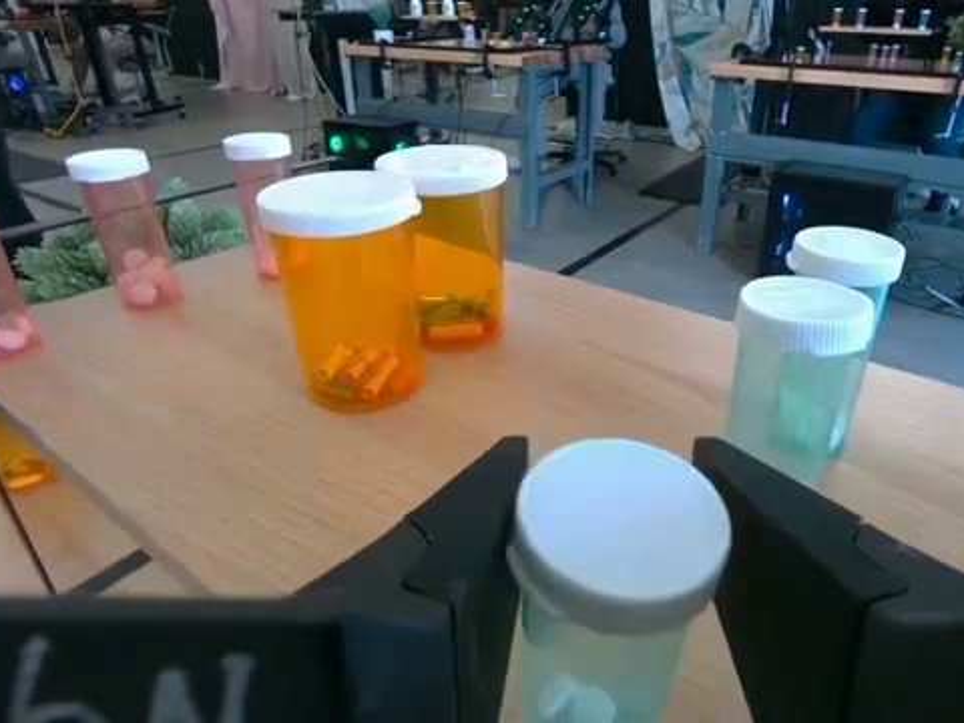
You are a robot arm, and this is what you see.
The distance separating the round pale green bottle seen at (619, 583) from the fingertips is 3 centimeters.
